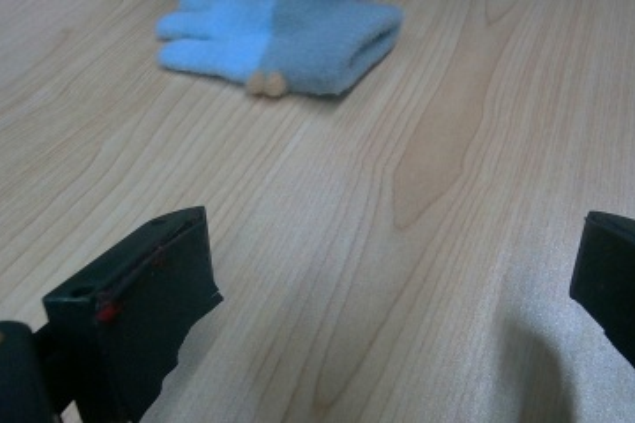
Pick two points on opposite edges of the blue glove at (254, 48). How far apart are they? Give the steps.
Actual span ≈ 11.2 cm
Edge pixels: (163, 48), (390, 48)
Apparent span = 390 - 163 = 227 px
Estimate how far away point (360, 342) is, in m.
0.107
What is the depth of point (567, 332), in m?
0.105
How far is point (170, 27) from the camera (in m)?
0.199
